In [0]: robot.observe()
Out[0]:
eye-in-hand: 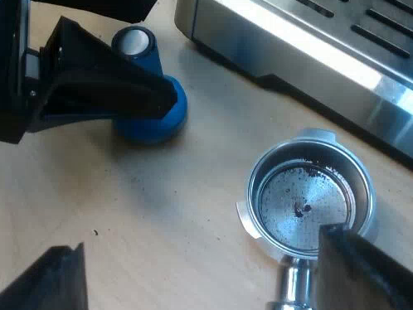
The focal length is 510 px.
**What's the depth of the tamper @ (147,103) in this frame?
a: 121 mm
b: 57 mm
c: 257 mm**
c

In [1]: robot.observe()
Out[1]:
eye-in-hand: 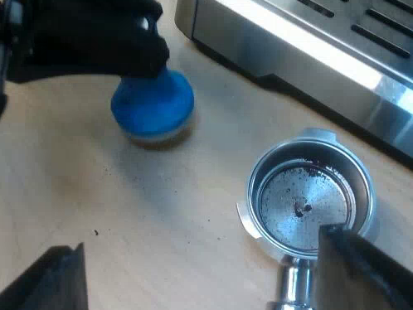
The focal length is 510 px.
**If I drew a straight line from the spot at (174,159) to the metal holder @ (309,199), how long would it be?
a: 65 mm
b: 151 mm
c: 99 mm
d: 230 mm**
c

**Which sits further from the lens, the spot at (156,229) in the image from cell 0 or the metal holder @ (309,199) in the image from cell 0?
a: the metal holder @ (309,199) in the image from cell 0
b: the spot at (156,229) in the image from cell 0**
b

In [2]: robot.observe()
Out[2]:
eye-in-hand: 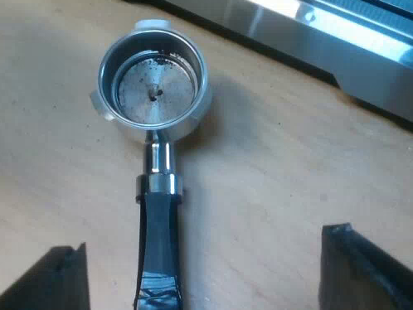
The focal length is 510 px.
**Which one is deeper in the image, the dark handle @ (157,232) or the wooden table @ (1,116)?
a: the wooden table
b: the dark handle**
a

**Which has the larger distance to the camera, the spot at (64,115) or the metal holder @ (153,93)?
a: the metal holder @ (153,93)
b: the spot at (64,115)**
b

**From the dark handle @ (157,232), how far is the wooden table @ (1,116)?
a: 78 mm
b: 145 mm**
b

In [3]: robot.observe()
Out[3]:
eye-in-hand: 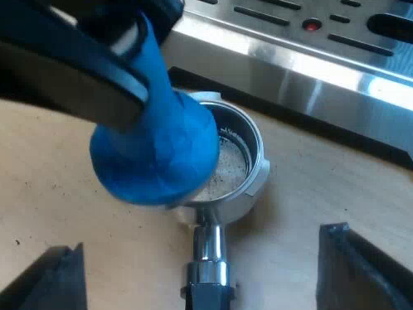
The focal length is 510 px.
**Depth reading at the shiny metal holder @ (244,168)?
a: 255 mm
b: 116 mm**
a

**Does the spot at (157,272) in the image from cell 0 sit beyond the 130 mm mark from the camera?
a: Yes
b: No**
a

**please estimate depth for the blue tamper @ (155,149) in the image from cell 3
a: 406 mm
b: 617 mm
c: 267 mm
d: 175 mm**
d

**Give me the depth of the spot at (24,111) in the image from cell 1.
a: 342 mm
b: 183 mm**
a

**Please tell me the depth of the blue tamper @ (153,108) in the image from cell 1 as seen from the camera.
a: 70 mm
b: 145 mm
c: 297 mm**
c

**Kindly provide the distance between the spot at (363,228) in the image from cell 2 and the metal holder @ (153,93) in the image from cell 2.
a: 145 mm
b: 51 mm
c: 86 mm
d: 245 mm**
a

